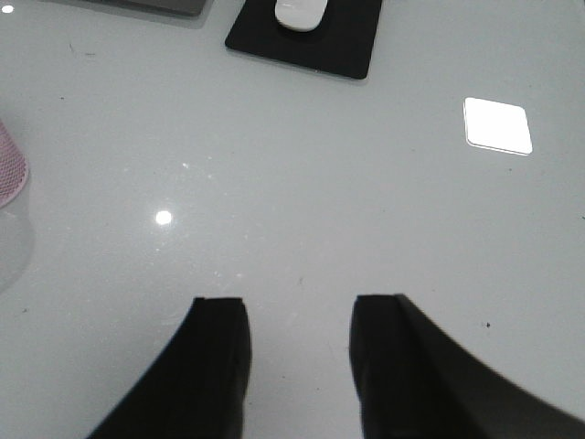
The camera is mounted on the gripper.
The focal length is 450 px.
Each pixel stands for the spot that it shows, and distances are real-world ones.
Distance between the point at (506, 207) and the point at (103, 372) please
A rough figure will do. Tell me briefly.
Straight line: 37 centimetres.
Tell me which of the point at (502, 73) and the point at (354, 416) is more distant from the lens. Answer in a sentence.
The point at (502, 73) is more distant.
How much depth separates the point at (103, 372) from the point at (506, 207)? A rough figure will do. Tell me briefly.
12 centimetres, approximately.
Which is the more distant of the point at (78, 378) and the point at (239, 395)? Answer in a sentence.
The point at (78, 378) is farther.
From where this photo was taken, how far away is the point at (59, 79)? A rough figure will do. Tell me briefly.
Maybe 45 centimetres.
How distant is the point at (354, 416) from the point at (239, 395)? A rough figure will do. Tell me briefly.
Around 24 centimetres, point to point.
